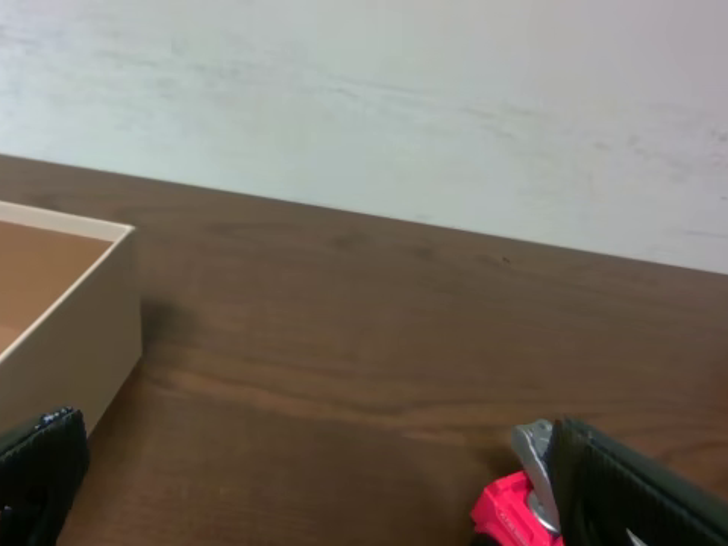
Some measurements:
Need depth of point (398, 410) from the camera. Report lengths in centimetres. Answer in a sentence.
The depth at point (398, 410) is 34.4 cm.
Need depth of point (244, 266) from the camera. Report lengths in centimetres. Answer in a sentence.
The depth at point (244, 266) is 46.3 cm.
Need depth of point (272, 408) from the camera. Report lengths in centimetres. Answer in a sentence.
The depth at point (272, 408) is 32.1 cm.
Need depth of point (442, 422) from the camera. Report lengths in centimetres. Answer in a sentence.
The depth at point (442, 422) is 34.3 cm.
Need depth of point (493, 319) from the camera. Report lengths in centimetres. Answer in a sentence.
The depth at point (493, 319) is 47.0 cm.
Need depth of point (340, 87) from the camera. Report lengths in centimetres. Answer in a sentence.
The depth at point (340, 87) is 54.3 cm.
So how far away from us is point (645, 43) in this picture (centimetres)? Answer in a sentence.
Point (645, 43) sits 53.0 cm from the camera.
What's the straight distance from point (272, 408) over to point (340, 87) (centimetres)? Answer in a sentence.
The segment joining point (272, 408) and point (340, 87) has a length of 37.1 cm.
